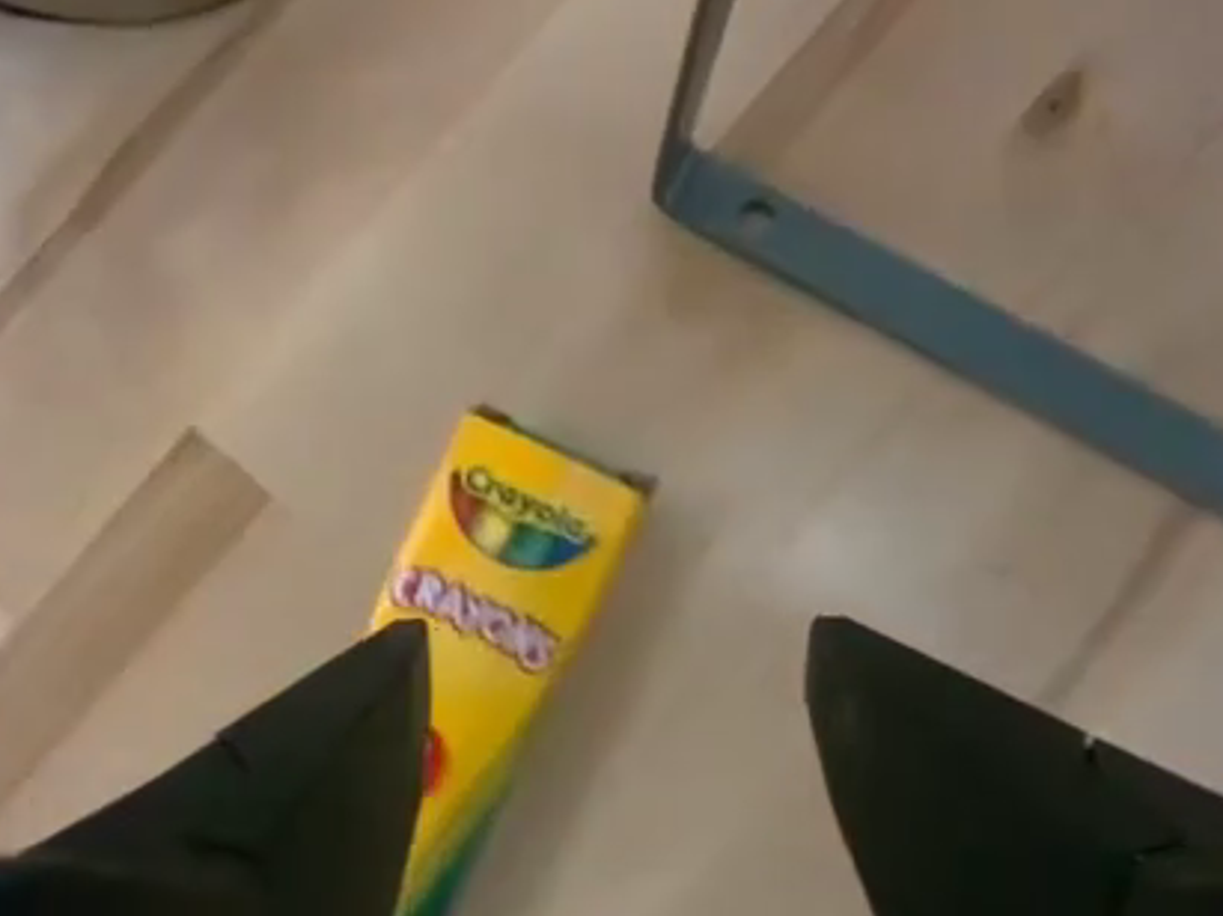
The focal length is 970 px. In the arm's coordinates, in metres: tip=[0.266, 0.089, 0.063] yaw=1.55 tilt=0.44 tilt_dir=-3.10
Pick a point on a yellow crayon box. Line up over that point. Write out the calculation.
Yellow crayon box: pixel (525, 518)
Where the gripper would land: (604, 618)
Error right in the picture ≈ -0.014 m
Error up in the picture ≈ 0.019 m
Picture right, in the arm's axes = (cos(yaw), sin(yaw)) = (cos(1.55), sin(1.55)) = (0.021, 1.000)
Picture up, in the arm's axes = (-sin(yaw), cos(yaw)) = (-1.000, 0.021)
Move = error right × picture right + error up × picture up = -0.014 × (0.021, 1.000) + 0.019 × (-1.000, 0.021) = (-0.019, -0.014) m
Goal = tip + move = (0.266, 0.089) + (-0.019, -0.014) = (0.247, 0.075) m
Length of the move = √((-0.019)² + (-0.014)²) = 0.024 m
Lined up before the move (within 0.02 m)? 0.024 ≥ 0.02, so no
